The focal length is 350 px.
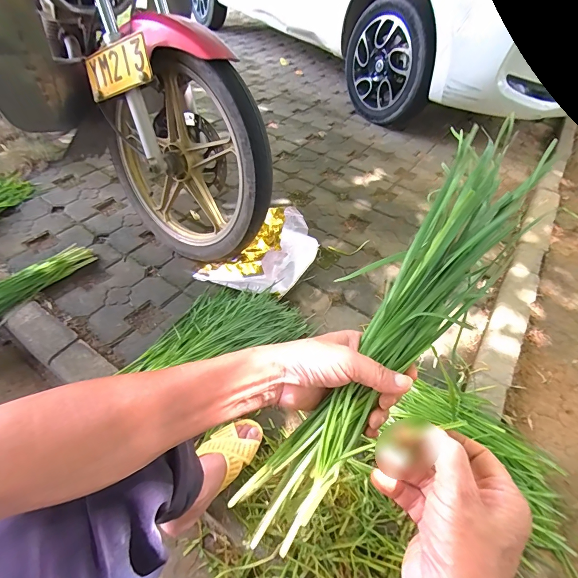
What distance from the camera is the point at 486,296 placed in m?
1.066

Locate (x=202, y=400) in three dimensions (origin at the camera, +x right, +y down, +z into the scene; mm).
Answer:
(-68, 88, 273)

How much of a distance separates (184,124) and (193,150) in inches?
3.14

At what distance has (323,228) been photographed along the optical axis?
1.238m

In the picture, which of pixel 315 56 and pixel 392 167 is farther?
pixel 315 56

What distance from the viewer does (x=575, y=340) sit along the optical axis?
97.0cm

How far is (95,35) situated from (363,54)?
1280mm

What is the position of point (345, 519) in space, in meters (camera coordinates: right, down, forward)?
(0.100, 0.407, 0.615)

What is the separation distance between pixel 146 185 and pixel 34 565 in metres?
0.988

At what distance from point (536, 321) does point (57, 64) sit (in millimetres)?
1480

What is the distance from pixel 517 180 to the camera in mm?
1605

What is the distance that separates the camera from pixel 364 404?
29.3 centimetres

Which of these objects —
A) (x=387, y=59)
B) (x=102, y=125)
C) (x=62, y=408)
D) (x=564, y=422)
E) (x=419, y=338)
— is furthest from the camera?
(x=387, y=59)

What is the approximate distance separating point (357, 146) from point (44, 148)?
1.320m

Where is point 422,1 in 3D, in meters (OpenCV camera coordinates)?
(0.545, -1.171, 1.420)

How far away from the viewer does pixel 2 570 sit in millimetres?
251

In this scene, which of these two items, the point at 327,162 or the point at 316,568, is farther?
the point at 327,162

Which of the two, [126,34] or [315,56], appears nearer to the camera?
[126,34]

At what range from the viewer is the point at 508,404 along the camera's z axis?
839 millimetres

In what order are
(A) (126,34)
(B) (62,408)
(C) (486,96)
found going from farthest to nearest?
(C) (486,96) > (A) (126,34) > (B) (62,408)

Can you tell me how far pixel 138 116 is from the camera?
0.813 meters

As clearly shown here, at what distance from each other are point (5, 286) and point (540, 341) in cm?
144.2

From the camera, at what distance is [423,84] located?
1.552 metres
